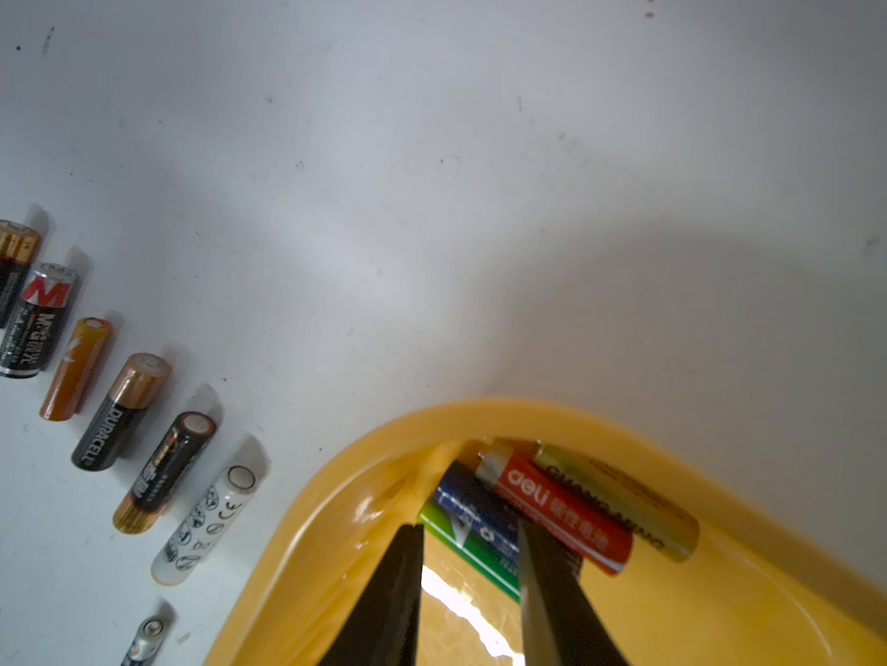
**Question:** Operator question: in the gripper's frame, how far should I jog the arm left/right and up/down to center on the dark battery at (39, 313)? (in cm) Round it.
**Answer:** 17 to the left, 3 up

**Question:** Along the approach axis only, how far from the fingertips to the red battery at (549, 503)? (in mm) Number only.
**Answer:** 13

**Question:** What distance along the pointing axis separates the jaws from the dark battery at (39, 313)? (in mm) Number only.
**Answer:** 75

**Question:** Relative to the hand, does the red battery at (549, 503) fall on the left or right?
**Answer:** right

